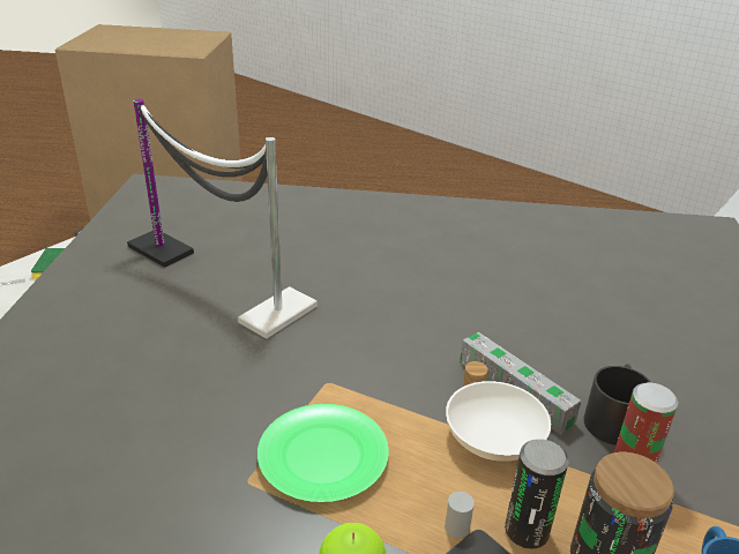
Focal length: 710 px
Input: How far away from the viewer does the can near (x=647, y=420) sit (cm)? Answer in a sentence.
Output: The distance from the camera to the can near (x=647, y=420) is 86.4 cm.
Input: Tell me the distance from the camera to the cylinder near (x=458, y=514). Use cm. Answer in a sentence.
Output: The cylinder near (x=458, y=514) appears at a camera distance of 82.4 cm.
Input: Estimate the real-world distance between the plate near (x=322, y=453) and the can near (x=647, y=420). Use cm. Answer in a sentence.
Output: The Euclidean distance from the plate near (x=322, y=453) to the can near (x=647, y=420) measures 41.3 cm.
Input: Measure the cylinder near (x=458, y=514) to the box near (x=522, y=379), straight line. Use cm. Answer in a sentence.
Output: The direct distance between the cylinder near (x=458, y=514) and the box near (x=522, y=379) works out to 26.4 cm.
